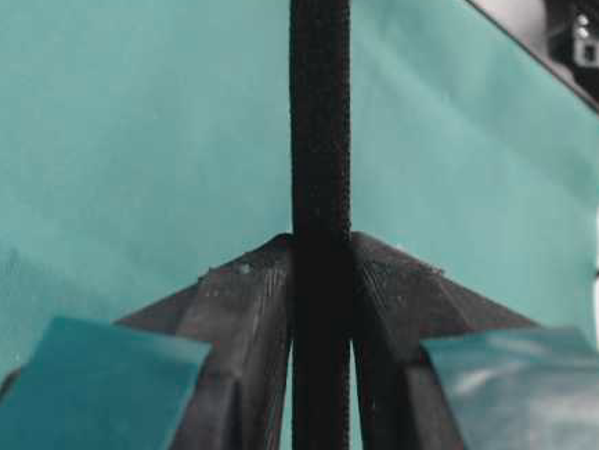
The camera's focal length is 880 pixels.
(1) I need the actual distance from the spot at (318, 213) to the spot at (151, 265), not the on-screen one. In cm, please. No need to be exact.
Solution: 22
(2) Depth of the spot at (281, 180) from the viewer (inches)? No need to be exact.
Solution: 17
